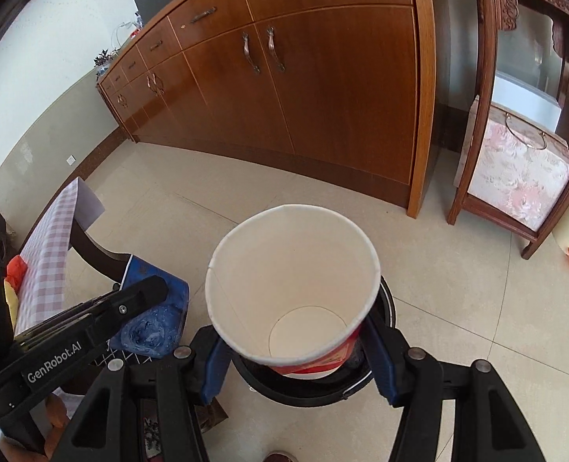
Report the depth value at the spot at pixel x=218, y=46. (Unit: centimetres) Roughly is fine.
55 centimetres.

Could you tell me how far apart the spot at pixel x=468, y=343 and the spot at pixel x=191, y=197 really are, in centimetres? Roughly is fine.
108 centimetres.

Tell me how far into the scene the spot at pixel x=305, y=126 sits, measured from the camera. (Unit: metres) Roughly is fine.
0.65 metres.

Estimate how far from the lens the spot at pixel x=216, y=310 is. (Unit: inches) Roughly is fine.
3 inches.

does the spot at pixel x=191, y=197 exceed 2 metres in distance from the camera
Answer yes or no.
No.

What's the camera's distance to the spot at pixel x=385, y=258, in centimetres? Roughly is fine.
58 centimetres.

